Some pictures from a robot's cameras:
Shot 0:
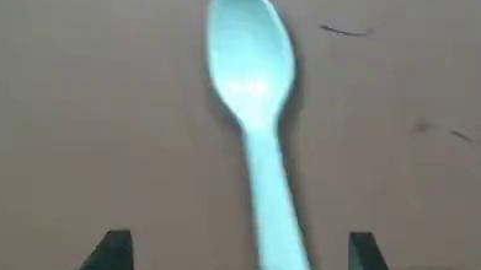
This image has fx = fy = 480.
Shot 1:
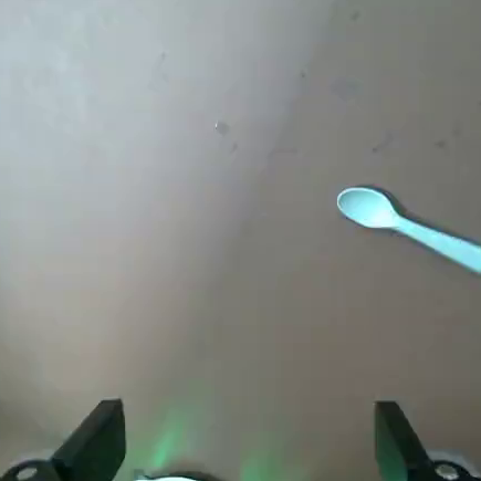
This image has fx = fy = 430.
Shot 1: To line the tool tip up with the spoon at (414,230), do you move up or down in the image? Shift up, then it points at the spoon at (414,230).
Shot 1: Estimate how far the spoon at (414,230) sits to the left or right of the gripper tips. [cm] 13.4 centimetres right, approximately.
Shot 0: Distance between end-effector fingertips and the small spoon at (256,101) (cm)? It's 5.6 centimetres.
